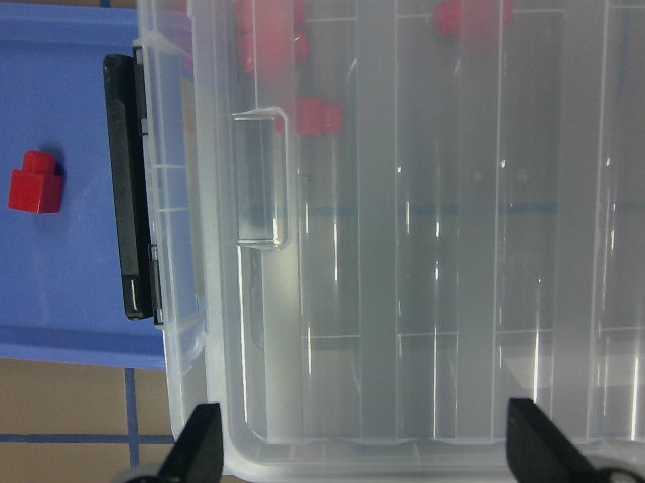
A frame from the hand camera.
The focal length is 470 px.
Is the point at (x=130, y=83) or the point at (x=98, y=146) the nearer one?
Answer:
The point at (x=130, y=83)
From where the camera stands, is the point at (x=62, y=26) or the point at (x=93, y=434) closer?
Answer:
The point at (x=62, y=26)
What's the depth to the point at (x=36, y=383)? Roughly is fine.
Answer:
49 cm
If I'm looking through this camera, how far away is the point at (x=510, y=429)? Roughly is fine.
Answer:
14 cm
Distance from the point at (x=93, y=434) to the point at (x=98, y=146)? Roughly is fine.
Answer:
30 cm
From the camera, how far is the point at (x=70, y=208)? Roughly is fine.
Answer:
47 cm
